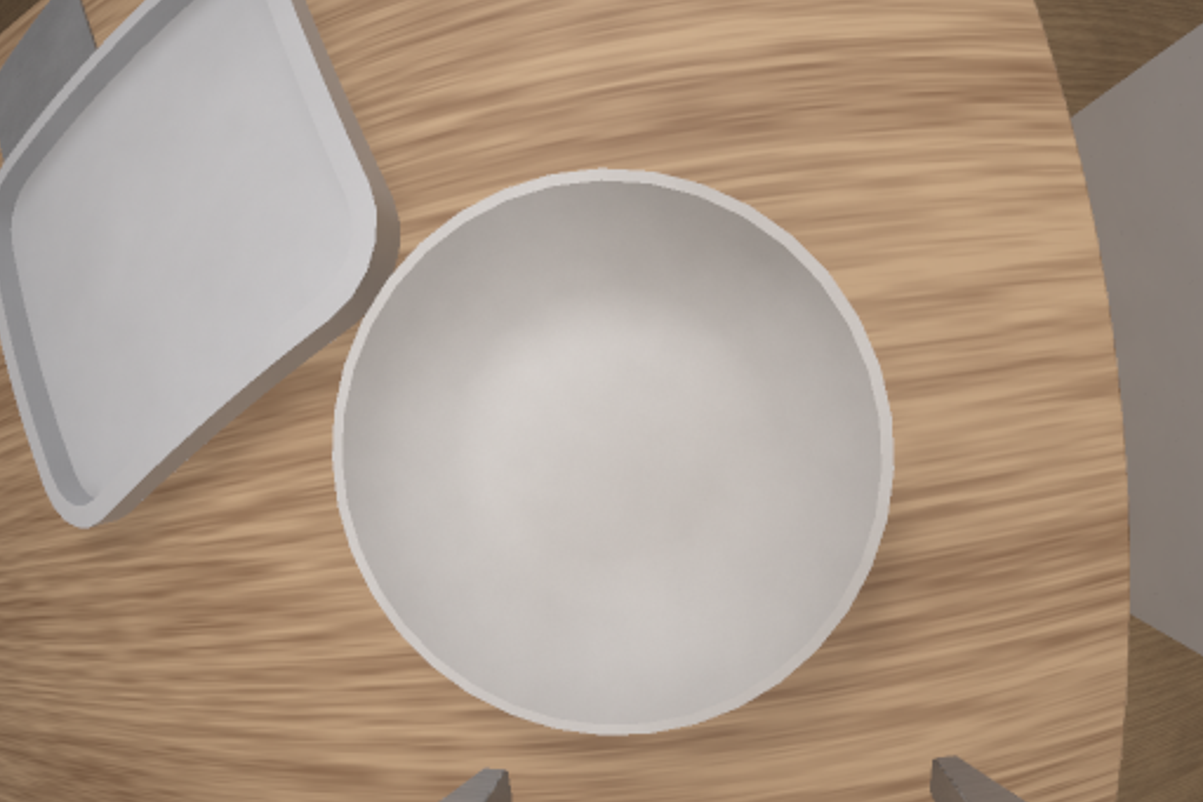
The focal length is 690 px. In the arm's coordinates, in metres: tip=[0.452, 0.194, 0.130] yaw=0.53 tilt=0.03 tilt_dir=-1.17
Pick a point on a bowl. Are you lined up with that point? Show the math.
Bowl: at (613, 452)
Where the gripper would land: (719, 714)
Offset right in the picture ≈ -0.027 m
Offset up in the picture ≈ 0.063 m
Picture right, in the arm's axes = (cos(yaw), sin(yaw)) = (cos(0.53), sin(0.53)) = (0.863, 0.506)
Picture up, in the arm's axes = (-sin(yaw), cos(yaw)) = (-0.506, 0.863)
Move = offset right * picture right + offset up * picture up = -0.027 * (0.863, 0.506) + 0.063 * (-0.506, 0.863) = (-0.055, 0.041) m
New position = tip + move = (0.452, 0.194) + (-0.055, 0.041) = (0.397, 0.235) m
Length of the move = sqrt((-0.055)^2 + 0.041^2) = 0.069 m
Lined up (within 0.02 m)? 0.069 >= 0.02, so no
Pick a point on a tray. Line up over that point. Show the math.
Tray: at (182, 229)
Where the gripper would land: (719, 714)
Offset right in the picture ≈ -0.179 m
Offset up in the picture ≈ 0.144 m
Picture right, in the arm's axes = (cos(yaw), sin(yaw)) = (cos(0.53), sin(0.53)) = (0.863, 0.506)
Picture up, in the arm's axes = (-sin(yaw), cos(yaw)) = (-0.506, 0.863)
Move = offset right * picture right + offset up * picture up = -0.179 * (0.863, 0.506) + 0.144 * (-0.506, 0.863) = (-0.227, 0.034) m
New position = tip + move = (0.452, 0.194) + (-0.227, 0.034) = (0.225, 0.228) m
Length of the move = sqrt((-0.227)^2 + 0.034^2) = 0.230 m
Lined up before moving (within 0.02 m)? 0.230 >= 0.02, so no
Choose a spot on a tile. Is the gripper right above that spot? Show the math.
Tile: at (45, 67)
Where the gripper would land: (719, 714)
Offset right in the picture ≈ -0.295 m
Offset up in the picture ≈ 0.246 m
Picture right, in the arm's axes = (cos(yaw), sin(yaw)) = (cos(0.53), sin(0.53)) = (0.863, 0.506)
Picture up, in the arm's axes = (-sin(yaw), cos(yaw)) = (-0.506, 0.863)
Move = offset right * picture right + offset up * picture up = -0.295 * (0.863, 0.506) + 0.246 * (-0.506, 0.863) = (-0.379, 0.063) m
New position = tip + move = (0.452, 0.194) + (-0.379, 0.063) = (0.073, 0.257) m
Length of the move = sqrt((-0.379)^2 + 0.063^2) = 0.384 m
Lined up (within 0.02 m)? 0.384 >= 0.02, so no
